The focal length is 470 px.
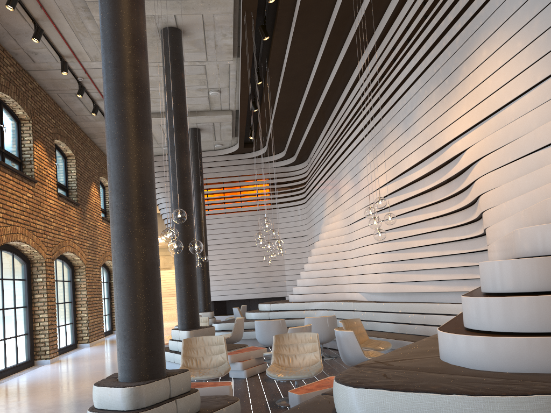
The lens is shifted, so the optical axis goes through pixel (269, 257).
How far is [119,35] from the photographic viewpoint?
12.5ft

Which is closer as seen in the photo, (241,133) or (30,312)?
(30,312)

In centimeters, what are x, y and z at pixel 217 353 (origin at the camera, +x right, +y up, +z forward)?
(-68, -123, 614)

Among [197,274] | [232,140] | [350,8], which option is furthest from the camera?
[232,140]

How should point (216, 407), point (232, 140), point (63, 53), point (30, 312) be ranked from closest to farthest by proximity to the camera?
point (216, 407) → point (63, 53) → point (30, 312) → point (232, 140)

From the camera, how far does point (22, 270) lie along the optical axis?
32.6ft

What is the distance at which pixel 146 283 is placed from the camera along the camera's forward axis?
147 inches

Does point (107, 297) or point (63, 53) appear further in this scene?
point (107, 297)

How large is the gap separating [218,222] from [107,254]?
3824 millimetres

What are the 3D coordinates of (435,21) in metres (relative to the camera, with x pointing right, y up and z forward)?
(1.96, 2.81, 5.63)

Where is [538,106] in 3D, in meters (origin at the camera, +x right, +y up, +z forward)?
(2.23, 1.26, 3.93)

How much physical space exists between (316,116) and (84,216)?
22.7ft

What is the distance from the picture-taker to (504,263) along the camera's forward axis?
2439mm

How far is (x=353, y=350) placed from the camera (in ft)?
18.8

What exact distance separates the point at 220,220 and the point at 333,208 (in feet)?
19.6

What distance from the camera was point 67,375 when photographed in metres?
8.48

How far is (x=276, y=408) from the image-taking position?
528cm

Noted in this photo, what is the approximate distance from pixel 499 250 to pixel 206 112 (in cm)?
1046

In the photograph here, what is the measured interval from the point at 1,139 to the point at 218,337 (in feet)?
20.7

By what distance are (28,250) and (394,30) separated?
800 cm

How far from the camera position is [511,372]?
7.14 ft

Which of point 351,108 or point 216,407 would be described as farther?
point 351,108

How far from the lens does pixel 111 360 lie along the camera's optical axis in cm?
1009
